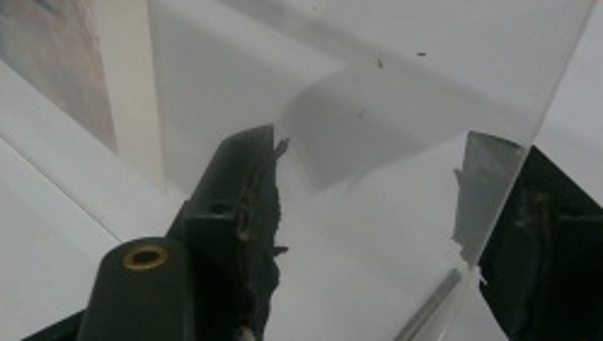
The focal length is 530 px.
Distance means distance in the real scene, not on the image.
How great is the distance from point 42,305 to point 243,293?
14.6 centimetres

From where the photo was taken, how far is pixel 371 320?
0.184 meters

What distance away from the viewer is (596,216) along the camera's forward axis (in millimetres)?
75

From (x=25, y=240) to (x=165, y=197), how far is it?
0.185 ft

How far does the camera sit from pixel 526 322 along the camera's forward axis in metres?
0.083

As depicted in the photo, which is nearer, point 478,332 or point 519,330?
point 519,330

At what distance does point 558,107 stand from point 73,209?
8.66 inches

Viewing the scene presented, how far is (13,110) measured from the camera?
0.856 feet

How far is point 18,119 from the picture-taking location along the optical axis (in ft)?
0.839

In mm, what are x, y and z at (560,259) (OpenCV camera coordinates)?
(39, 13, 77)

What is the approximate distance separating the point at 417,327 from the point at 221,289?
0.119 meters

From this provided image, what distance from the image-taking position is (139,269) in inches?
2.86

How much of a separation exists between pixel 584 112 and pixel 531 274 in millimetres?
190

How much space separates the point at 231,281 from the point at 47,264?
0.154 meters

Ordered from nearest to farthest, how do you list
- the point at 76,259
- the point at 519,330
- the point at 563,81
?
1. the point at 519,330
2. the point at 76,259
3. the point at 563,81

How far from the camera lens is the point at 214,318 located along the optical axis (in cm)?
8.1

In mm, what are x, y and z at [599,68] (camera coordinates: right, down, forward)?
(150, -51, 256)

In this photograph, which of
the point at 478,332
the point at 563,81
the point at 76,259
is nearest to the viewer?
the point at 478,332

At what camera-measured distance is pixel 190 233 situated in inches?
3.09

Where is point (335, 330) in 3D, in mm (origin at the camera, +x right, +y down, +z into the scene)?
(12, 55, 183)

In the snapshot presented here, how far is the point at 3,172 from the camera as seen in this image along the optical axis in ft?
0.772
